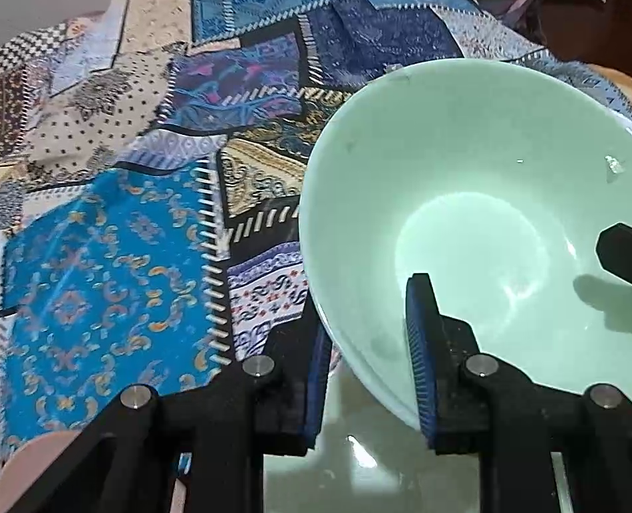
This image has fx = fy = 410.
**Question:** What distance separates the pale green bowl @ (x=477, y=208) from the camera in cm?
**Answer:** The pale green bowl @ (x=477, y=208) sits about 16.2 cm away.

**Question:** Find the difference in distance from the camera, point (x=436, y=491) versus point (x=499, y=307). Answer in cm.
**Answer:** Around 4.7 cm, I think.

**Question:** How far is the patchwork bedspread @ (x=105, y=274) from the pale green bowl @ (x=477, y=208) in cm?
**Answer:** Roughly 27.8 cm in a straight line.

